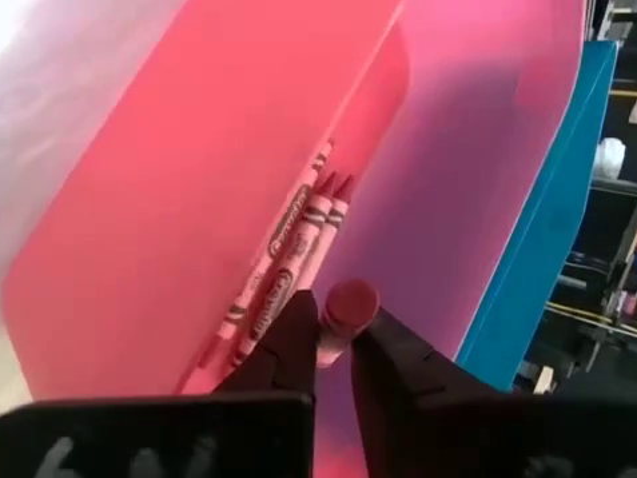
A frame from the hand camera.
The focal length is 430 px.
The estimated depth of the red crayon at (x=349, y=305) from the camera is 9.5 centimeters.
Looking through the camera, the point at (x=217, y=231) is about 9.4 centimeters away.
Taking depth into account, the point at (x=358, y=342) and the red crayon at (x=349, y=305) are 0.9 centimeters apart.
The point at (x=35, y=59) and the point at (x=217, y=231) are 5.1 centimeters apart.
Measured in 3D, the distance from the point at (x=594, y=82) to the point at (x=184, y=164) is 24.9 centimeters.
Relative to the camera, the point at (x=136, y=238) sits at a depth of 9.7 centimeters.
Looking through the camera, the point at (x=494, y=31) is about 17.6 centimeters away.
